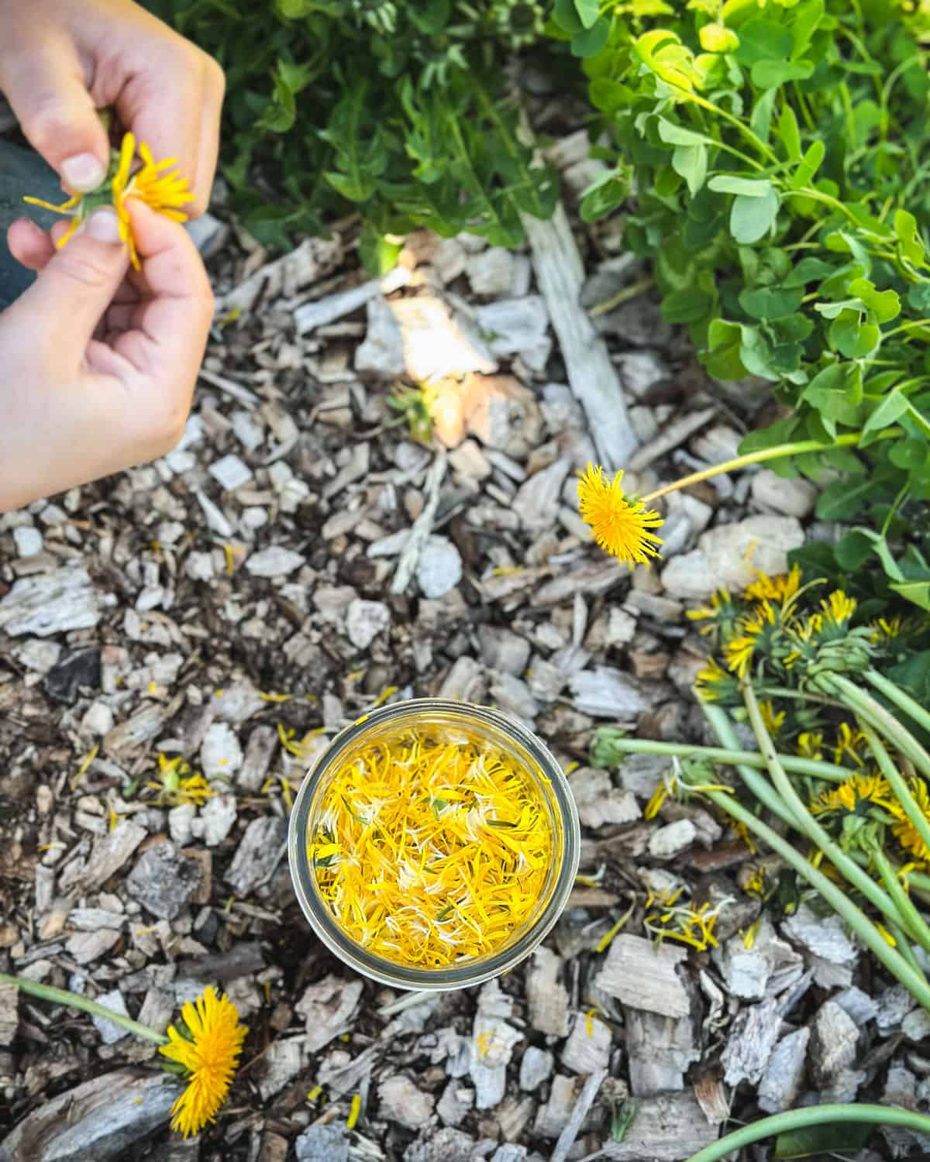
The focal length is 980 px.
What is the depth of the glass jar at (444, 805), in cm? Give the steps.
Endpoints: (287, 844), (580, 844)
Actual size ≈ 8.6 cm
Size in the image = 580 − 287 = 293 px
Distance = focal length × actual size ÷ size in the image = 980 × 8.6 ÷ 293 = 28.8 cm
